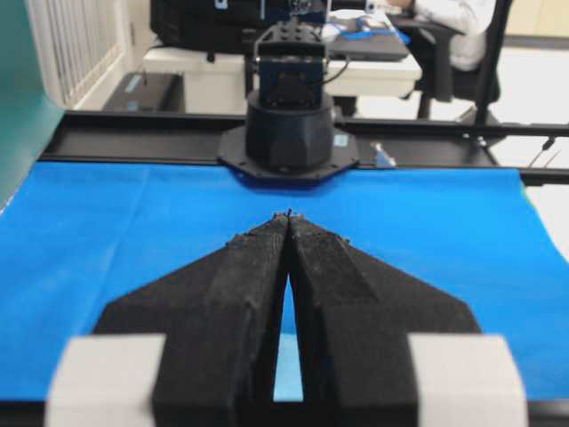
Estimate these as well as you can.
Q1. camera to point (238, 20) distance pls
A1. Approximately 57.8 inches

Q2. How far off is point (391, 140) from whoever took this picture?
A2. Approximately 36.9 inches

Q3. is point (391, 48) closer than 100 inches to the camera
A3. Yes

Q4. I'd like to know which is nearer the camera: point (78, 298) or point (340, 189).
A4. Point (78, 298)

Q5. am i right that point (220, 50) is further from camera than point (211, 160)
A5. Yes

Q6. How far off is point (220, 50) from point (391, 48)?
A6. Approximately 17.8 inches

